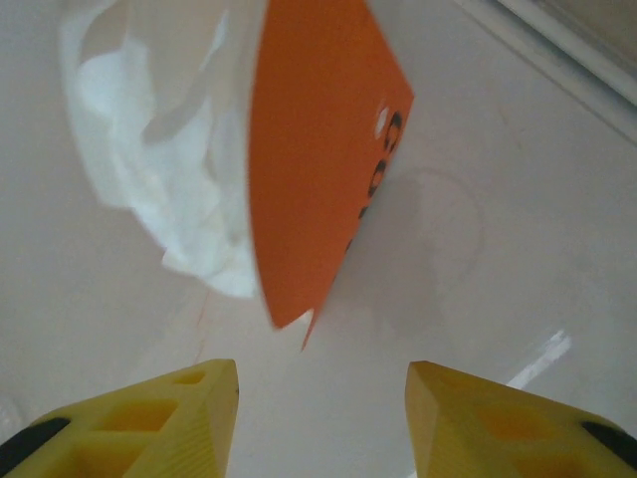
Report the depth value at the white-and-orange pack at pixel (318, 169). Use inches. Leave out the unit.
4.3
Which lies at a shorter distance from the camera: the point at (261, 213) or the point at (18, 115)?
point at (261, 213)
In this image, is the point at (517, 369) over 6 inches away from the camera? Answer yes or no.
yes
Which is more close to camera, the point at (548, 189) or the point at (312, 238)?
point at (312, 238)
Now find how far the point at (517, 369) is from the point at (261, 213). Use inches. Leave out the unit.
6.5
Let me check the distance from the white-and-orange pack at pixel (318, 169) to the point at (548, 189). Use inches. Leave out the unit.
5.0
